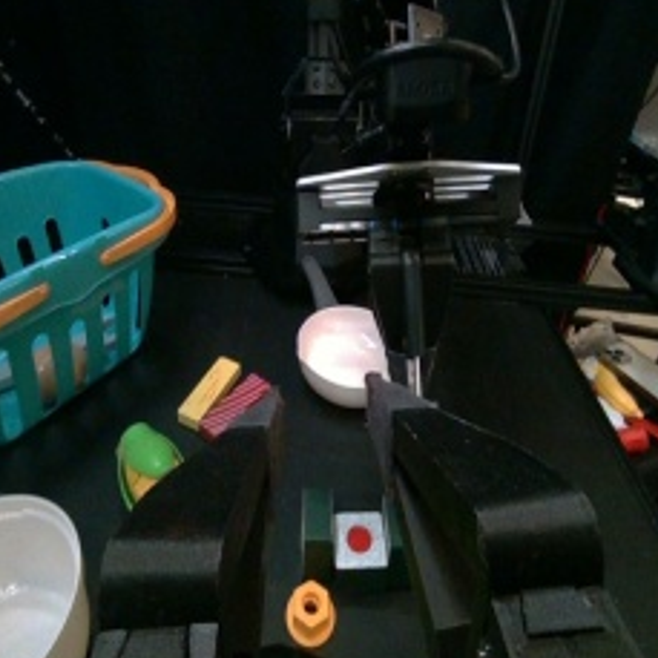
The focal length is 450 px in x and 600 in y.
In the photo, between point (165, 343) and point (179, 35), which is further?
point (179, 35)

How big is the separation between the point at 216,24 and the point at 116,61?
18.2cm

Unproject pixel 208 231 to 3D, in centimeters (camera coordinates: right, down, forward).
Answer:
(-18.9, -11.5, 70.1)

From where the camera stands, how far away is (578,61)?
2.343 feet

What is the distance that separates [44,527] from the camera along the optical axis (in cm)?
29.4

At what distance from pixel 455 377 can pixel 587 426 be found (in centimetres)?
13.7

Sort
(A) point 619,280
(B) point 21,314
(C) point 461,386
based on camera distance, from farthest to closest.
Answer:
(A) point 619,280, (C) point 461,386, (B) point 21,314

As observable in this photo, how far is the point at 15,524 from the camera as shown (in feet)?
0.982

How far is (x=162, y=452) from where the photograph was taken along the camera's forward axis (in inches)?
14.38

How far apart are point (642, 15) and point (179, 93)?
71.9 cm

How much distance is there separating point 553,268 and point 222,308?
1.827ft

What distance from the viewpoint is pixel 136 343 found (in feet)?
1.634

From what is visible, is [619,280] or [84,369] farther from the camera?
[619,280]

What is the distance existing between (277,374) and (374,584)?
214mm

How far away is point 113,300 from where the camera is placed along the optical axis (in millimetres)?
436

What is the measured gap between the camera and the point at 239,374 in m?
0.485

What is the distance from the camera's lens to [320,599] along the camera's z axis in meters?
0.316

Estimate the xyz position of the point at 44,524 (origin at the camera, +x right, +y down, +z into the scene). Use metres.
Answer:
(-0.191, 0.098, 0.294)

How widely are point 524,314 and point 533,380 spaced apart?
0.110 metres

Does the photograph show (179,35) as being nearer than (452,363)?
No

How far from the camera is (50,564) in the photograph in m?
0.299

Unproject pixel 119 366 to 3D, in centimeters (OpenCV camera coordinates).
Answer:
(-23.1, 3.1, 48.9)

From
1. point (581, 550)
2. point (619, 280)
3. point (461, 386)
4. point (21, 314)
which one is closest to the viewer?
point (581, 550)
